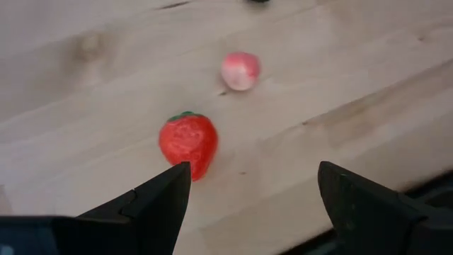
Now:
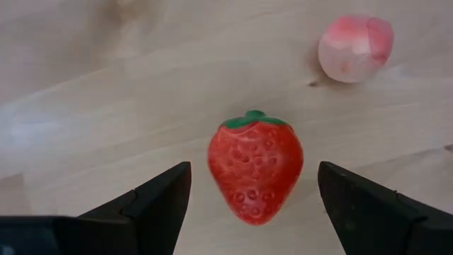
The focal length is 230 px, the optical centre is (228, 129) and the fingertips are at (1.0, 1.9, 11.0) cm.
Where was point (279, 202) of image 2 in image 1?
[206, 162]
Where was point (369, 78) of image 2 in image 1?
[252, 86]
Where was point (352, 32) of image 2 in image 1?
[236, 62]
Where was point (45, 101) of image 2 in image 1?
[28, 122]
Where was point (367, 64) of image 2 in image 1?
[247, 79]
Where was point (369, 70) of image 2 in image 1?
[248, 82]
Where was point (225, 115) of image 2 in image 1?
[168, 115]
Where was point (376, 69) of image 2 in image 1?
[252, 81]
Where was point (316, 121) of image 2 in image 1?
[228, 116]
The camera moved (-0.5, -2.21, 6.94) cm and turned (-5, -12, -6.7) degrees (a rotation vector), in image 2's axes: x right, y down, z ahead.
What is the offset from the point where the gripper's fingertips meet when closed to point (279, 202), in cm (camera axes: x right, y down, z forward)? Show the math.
Same point in image 1: (206, 162)
Lens distortion: small
Without the rotation = (206, 162) rotated by (5, 12, 6.7) degrees = (252, 142)
Disparity in y = 142 - 202 = -60 px
Pixels from centre = 142 - 129 = 13 px
Depth = (focal length · move down - pixels from centre · move ahead) / disparity = (230 · (-2.21) - 13 · 6.94) / (-60) = (-508.3 - 90.22) / (-60) = -598.52 / (-60) = 10.0 cm
Right of the camera = (x - centre x) · depth / focal length = (279 - 228) · 10.0 / 230 = 2.2 cm
Down from the camera = (y - centre y) · depth / focal length = (202 - 129) · 10.0 / 230 = 3.2 cm
From the fingertips = (right, down, depth) - fingertips = (2.2, 3.2, 10.0) - (1.0, 1.9, 11.0) = (1.2, 1.3, -1.0) cm
Between the fingers? yes
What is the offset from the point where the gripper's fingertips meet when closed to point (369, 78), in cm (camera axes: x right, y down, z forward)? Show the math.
Same point in image 1: (252, 86)
Lens distortion: small
Without the rotation = (252, 86) rotated by (5, 12, 6.7) degrees = (310, 68)
Disparity in x = 310 - 369 = -59 px
Pixels from centre = 310 - 228 = 82 px
Depth = (focal length · move right - pixels from centre · move ahead) / disparity = (230 · (-0.5) - 82 · 6.94) / (-59) = (-115 - 569.08) / (-59) = -684.08 / (-59) = 11.6 cm
Right of the camera = (x - centre x) · depth / focal length = (369 - 228) · 11.6 / 230 = 7.1 cm
Down from the camera = (y - centre y) · depth / focal length = (78 - 129) · 11.6 / 230 = -2.6 cm
From the fingertips = (right, down, depth) - fingertips = (7.1, -2.6, 11.6) - (1.0, 1.9, 11.0) = (6.1, -4.5, 0.6) cm
Between the fingers? no
